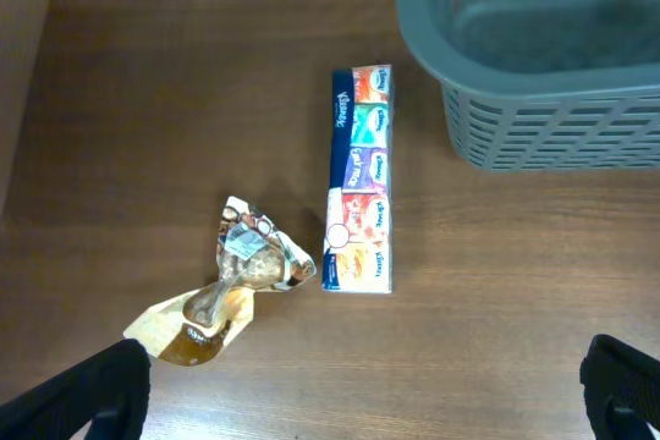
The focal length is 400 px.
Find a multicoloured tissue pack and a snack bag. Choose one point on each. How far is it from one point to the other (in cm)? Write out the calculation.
Multicoloured tissue pack: pixel (357, 238), depth ≈ 43.6 cm
Snack bag: pixel (190, 325), depth ≈ 44.7 cm
Gap in the image plane ≈ 21.5 cm
Depth gap = 44.7 - 43.6 = 1.1 cm
Total distance = √(gap in the image plane² + depth gap²) = √(21.5² + 1.1²) = 21.5 cm
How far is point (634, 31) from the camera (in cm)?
47.4
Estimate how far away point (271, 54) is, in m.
0.57
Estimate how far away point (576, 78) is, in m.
0.23
